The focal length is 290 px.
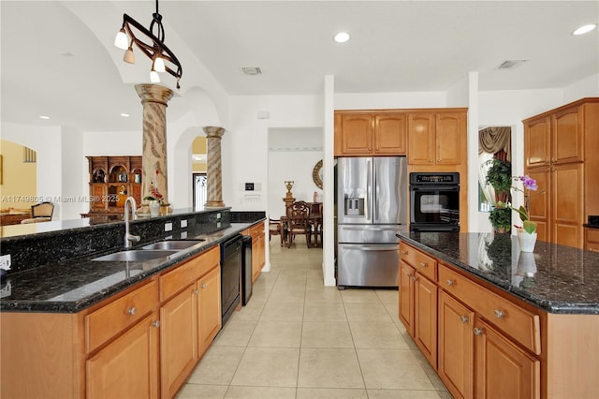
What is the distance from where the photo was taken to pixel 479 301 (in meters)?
1.28

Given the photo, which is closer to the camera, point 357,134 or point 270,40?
point 270,40

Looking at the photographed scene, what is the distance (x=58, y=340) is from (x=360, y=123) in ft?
11.7

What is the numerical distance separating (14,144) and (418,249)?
1002 centimetres

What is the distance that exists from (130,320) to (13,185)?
8.99 metres

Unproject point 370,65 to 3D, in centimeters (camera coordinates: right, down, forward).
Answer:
(84, -161, 348)

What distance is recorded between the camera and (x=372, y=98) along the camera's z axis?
4422 millimetres

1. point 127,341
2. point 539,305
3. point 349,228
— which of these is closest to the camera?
point 539,305

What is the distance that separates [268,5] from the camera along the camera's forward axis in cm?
238

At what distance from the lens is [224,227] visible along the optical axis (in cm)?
352

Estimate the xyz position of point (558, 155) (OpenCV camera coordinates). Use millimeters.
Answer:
(3203, -550, 3607)

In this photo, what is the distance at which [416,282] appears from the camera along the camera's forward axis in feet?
6.69

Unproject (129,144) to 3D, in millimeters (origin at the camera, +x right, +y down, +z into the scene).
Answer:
(-4199, -1353, 7203)

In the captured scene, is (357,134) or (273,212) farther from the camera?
(273,212)

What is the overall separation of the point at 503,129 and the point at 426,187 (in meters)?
2.94

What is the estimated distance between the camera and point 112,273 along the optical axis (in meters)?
1.24

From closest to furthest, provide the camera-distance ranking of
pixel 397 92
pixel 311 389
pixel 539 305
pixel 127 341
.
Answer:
pixel 539 305, pixel 127 341, pixel 311 389, pixel 397 92

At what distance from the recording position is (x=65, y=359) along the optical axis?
938 millimetres

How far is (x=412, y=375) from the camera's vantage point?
1915mm

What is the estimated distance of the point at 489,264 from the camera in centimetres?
135

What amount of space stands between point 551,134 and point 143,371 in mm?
4863

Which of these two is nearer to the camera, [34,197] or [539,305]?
[539,305]

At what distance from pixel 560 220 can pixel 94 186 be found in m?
8.98
